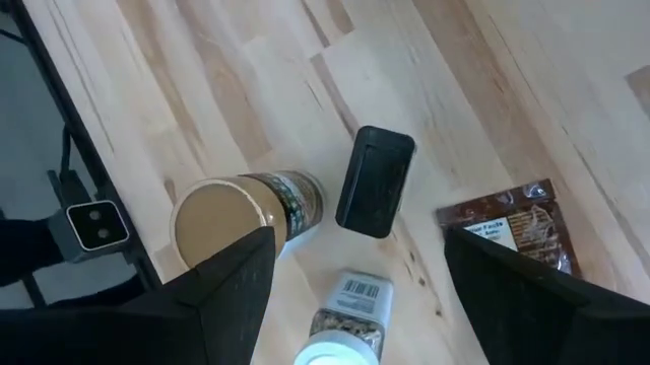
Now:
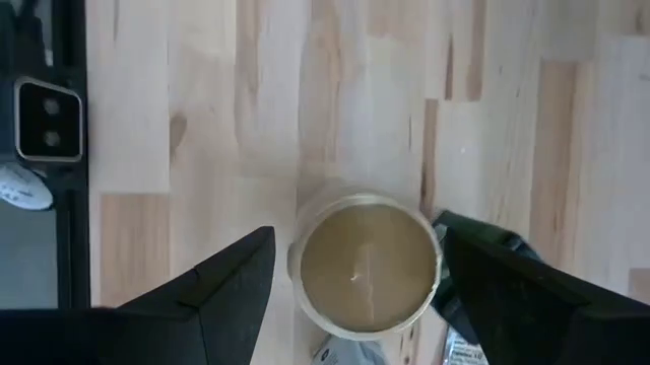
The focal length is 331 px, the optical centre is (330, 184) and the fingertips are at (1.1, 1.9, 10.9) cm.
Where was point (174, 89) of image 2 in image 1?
[156, 165]
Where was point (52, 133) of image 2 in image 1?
[102, 230]
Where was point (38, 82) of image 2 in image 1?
[79, 205]
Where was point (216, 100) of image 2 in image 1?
[180, 156]
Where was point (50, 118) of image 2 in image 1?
[96, 221]
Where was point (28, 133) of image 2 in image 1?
[85, 235]
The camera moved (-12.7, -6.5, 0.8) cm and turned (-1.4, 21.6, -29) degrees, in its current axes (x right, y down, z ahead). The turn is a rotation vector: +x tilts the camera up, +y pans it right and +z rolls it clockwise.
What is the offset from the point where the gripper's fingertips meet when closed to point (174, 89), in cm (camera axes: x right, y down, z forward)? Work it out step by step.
Match in image 1: (156, 165)
Lens distortion: small
With the camera's turn undone = (156, 165) rotated by (1.4, -21.6, 29) degrees = (0, 1)
Parallax in x = 0 − 174 = -174 px
Pixels from centre = 0 − 330 = -330 px
Depth = (focal length × move right − pixels from centre × move ahead) ÷ parallax = (331 × (-12.7) − (-330) × 0.8) ÷ (-174) = (-4203.7 − (-264)) ÷ (-174) = -3939.7 ÷ (-174) = 22.6 cm
Right of the camera = (x − centre x) × depth ÷ focal length = (174 − 330) × 22.6 ÷ 331 = -10.7 cm
Down from the camera = (y − centre y) × depth ÷ focal length = (89 − 184) × 22.6 ÷ 331 = -6.5 cm
From the fingertips = (right, down, depth) − fingertips = (-10.7, -6.5, 22.6) − (1.1, 1.9, 10.9) = (-11.8, -8.4, 11.7) cm
Would the fingertips close on that exact spot? no
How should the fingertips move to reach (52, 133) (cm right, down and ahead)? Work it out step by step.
Match in image 1: (102, 230)
Lens distortion: small
With the camera's turn undone = (102, 230) rotated by (1.4, -21.6, 29) degrees = (-146, 29)
Parallax in x = -146 − 52 = -198 px
Pixels from centre = -146 − 330 = -476 px
Depth = (focal length × move right − pixels from centre × move ahead) ÷ parallax = (331 × (-12.7) − (-476) × 0.8) ÷ (-198) = (-4203.7 − (-380.8)) ÷ (-198) = -3822.9 ÷ (-198) = 19.3 cm
Right of the camera ≈ -16.5 cm
Down from the camera ≈ -3.0 cm
From the fingertips = (right, down, depth) − fingertips = (-16.5, -3.0, 19.3) − (1.1, 1.9, 10.9) = (-17.6, -4.9, 8.4) cm
Would the fingertips close on that exact spot? no
